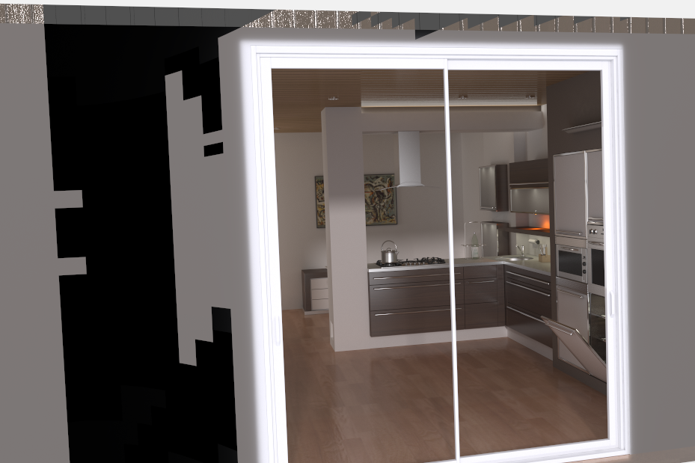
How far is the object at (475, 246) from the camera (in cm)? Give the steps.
Opposite edges: (474, 231), (474, 258)
True span: about 32.1 cm
Span in pixels = 258 - 231 = 27 px
Focal length: about 660 px
Distance from the camera = focal length * true span / span in pixels = 660 * 32.1 / 27 = 784.7 cm
